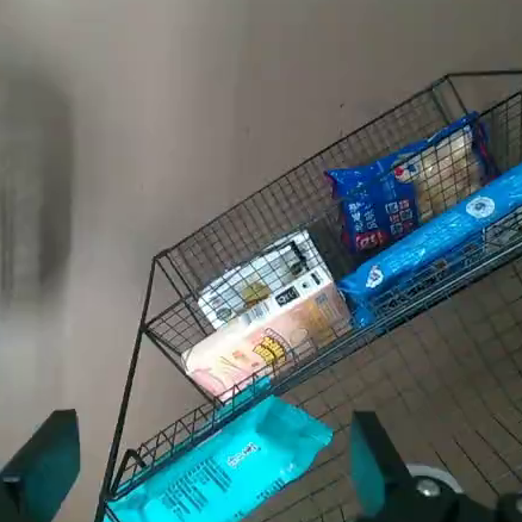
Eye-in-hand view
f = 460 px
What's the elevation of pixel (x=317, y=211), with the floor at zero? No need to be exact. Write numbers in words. zero centimetres
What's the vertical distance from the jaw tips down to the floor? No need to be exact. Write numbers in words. forty-five centimetres
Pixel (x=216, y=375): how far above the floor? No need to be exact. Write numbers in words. nineteen centimetres
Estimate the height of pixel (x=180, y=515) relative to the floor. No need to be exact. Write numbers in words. thirty-nine centimetres
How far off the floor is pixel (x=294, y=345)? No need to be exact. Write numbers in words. eighteen centimetres
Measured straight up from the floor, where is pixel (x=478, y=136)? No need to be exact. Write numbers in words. four centimetres
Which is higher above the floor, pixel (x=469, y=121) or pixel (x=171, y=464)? pixel (x=171, y=464)
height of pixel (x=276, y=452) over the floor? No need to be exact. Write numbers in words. thirty-eight centimetres
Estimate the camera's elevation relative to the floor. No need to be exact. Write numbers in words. sixty centimetres
